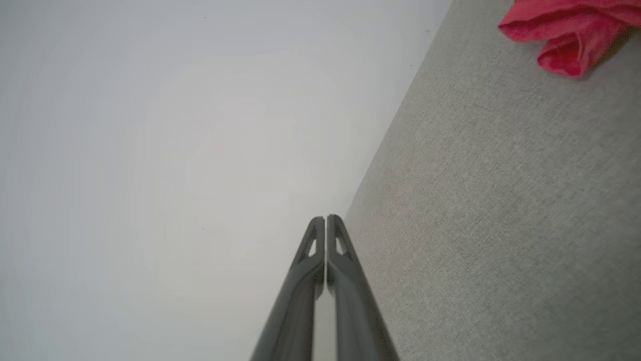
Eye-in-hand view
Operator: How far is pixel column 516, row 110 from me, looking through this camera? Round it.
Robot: Roughly 18 centimeters.
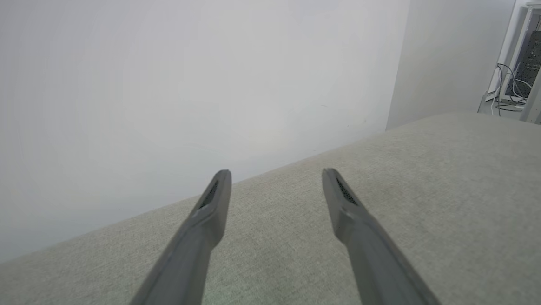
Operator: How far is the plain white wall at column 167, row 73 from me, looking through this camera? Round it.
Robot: Roughly 33 centimeters.
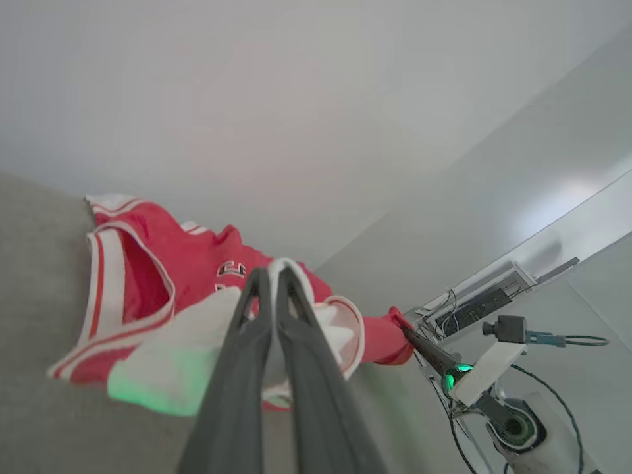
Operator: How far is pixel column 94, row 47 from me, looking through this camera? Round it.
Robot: Roughly 30 centimeters.
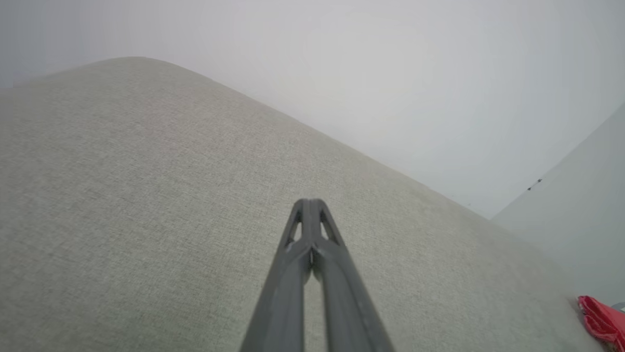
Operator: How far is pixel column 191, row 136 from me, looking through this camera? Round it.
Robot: Roughly 31 centimeters.
